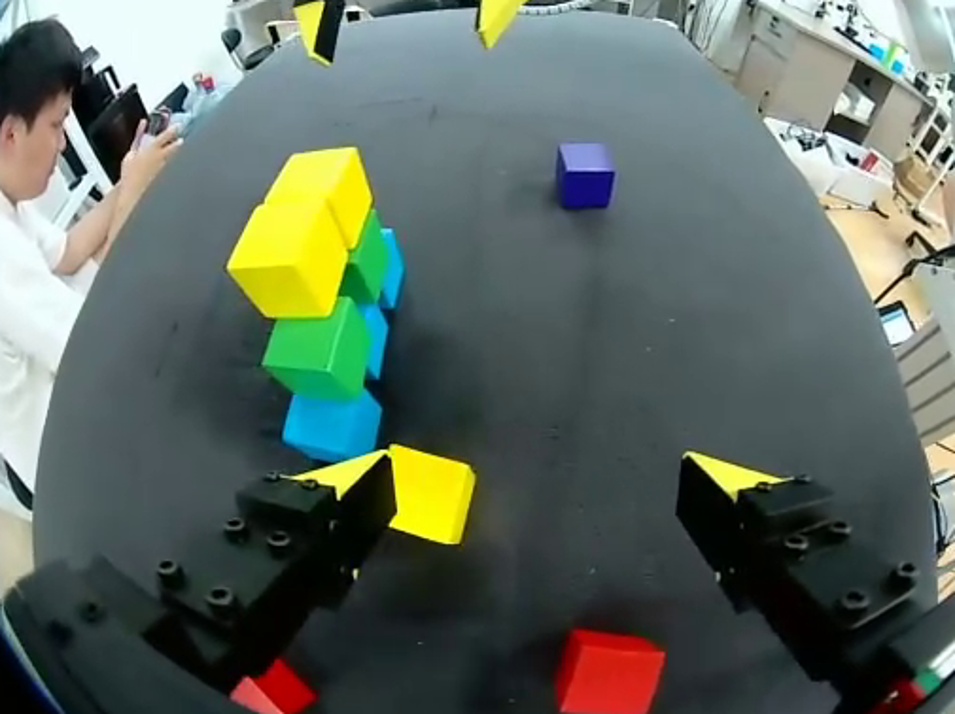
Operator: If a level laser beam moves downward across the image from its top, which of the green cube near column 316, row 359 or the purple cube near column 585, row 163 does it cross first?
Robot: The purple cube.
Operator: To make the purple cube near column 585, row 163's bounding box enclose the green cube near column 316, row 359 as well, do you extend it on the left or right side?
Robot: Left.
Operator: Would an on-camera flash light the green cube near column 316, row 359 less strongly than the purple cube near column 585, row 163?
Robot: No.
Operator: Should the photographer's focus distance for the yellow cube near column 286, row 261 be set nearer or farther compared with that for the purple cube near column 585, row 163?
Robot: Nearer.
